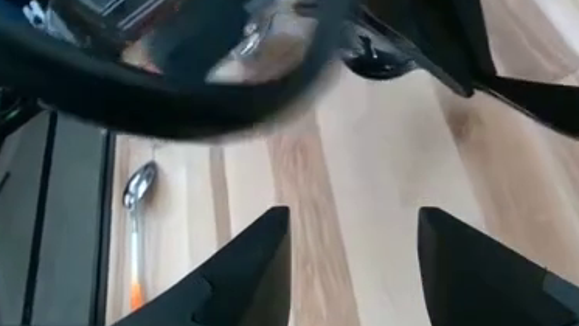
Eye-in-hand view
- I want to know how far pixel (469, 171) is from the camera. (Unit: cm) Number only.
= 29.0
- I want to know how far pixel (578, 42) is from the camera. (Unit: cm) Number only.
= 27.9
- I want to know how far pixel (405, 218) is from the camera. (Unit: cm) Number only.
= 30.3
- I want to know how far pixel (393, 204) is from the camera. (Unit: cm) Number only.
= 31.1
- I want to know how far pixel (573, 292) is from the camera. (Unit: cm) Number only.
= 6.7
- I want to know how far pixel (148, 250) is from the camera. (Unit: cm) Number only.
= 43.3
